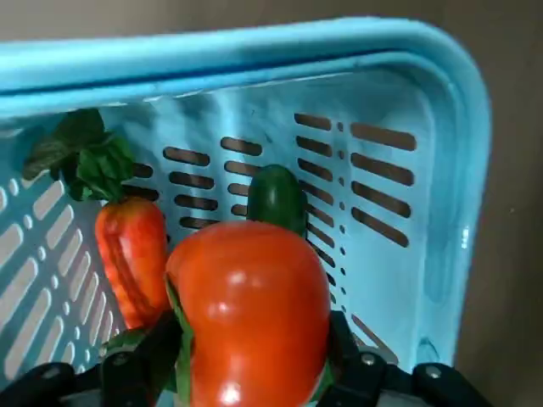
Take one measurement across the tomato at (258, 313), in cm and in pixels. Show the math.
True size ≈ 5.5 cm
Edge pixels: (184, 313), (328, 313)
Size in pixels = 328 - 184 = 144 px
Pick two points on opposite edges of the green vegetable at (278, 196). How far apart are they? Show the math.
True size ≈ 4.3 cm
Edge pixels: (250, 187), (305, 205)
Size in pixels = sqrt((305 - 250)^2 + (205 - 187)^2) = 58 px
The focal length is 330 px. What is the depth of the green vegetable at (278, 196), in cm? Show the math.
Distance = focal length * true size / size in pixels = 330 * 4.3 / 58 = 24.5 cm
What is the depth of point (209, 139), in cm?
23.6
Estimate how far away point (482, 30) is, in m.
0.290
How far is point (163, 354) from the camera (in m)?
0.122
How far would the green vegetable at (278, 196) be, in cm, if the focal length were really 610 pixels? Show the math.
Distance = focal length * true size / size in pixels = 610 * 4.3 / 58 = 45.2 cm
